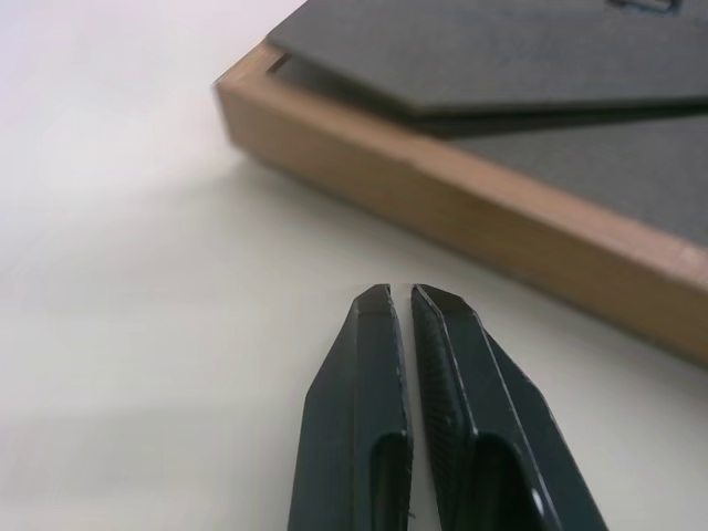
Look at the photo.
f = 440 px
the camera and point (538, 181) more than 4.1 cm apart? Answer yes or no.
yes
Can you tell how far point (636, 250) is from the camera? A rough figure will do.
8 cm
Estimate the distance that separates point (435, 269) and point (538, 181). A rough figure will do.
3 cm
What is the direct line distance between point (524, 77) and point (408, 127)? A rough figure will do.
3 cm
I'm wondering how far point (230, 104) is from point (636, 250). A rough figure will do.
10 cm
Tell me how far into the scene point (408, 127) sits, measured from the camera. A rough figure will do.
10 cm
